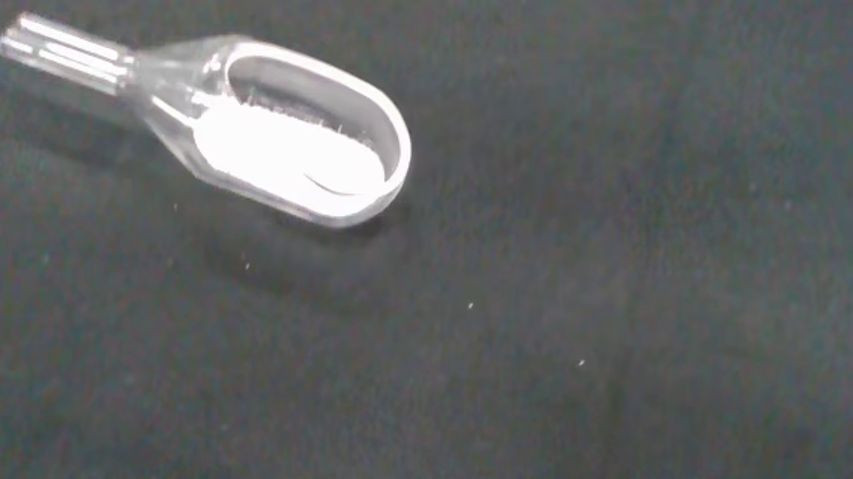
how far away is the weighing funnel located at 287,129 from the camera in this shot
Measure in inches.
8.8
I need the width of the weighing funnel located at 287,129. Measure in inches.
1.3
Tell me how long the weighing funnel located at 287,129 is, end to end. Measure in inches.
4.3
